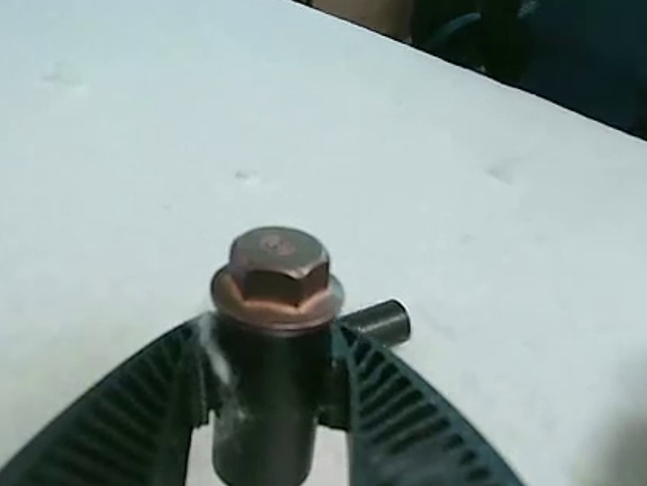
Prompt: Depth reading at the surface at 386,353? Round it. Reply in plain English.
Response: Somewhere near 12 centimetres.

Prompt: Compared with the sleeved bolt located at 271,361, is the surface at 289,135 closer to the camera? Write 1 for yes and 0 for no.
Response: 0

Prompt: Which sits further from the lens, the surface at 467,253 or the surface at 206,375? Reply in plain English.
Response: It's the surface at 467,253.

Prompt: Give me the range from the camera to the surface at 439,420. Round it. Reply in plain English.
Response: Estimated at 10 centimetres.

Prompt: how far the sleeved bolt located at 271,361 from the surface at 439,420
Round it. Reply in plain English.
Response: That's roughly 3 centimetres.

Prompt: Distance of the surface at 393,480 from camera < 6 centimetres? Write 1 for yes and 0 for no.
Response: 0

